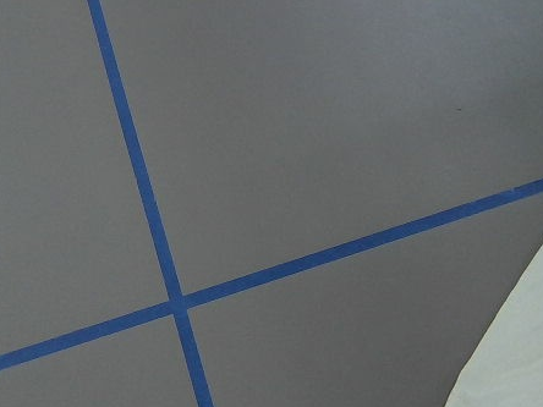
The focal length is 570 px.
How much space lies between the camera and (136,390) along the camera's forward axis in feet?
1.300

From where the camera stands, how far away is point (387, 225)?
0.433m

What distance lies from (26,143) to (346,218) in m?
0.259

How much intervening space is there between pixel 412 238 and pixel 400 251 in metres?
0.014

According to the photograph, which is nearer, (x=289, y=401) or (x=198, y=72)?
(x=289, y=401)

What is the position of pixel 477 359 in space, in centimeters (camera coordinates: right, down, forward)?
(14.5, 11.0, 40.3)

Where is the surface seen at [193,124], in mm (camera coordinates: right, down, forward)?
(-62, -64, 456)

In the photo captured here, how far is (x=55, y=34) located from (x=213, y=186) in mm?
193

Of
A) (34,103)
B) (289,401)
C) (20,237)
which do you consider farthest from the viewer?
(34,103)

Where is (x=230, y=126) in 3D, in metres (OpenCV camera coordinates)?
(-0.033, -0.062, 0.455)

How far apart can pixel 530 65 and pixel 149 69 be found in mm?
316

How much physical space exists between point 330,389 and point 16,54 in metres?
0.368

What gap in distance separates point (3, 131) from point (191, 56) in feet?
0.534

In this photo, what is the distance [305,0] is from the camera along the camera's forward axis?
1.609ft

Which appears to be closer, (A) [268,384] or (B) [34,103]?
(A) [268,384]

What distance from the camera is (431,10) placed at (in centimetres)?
48.8

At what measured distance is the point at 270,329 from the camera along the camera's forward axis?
1.344 feet

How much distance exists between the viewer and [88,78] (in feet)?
1.531

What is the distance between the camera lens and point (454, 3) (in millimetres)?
491

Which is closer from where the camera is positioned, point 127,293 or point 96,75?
point 127,293

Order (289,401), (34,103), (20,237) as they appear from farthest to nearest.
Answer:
1. (34,103)
2. (20,237)
3. (289,401)

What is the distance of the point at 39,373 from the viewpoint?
0.399 metres

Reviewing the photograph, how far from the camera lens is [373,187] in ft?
1.449
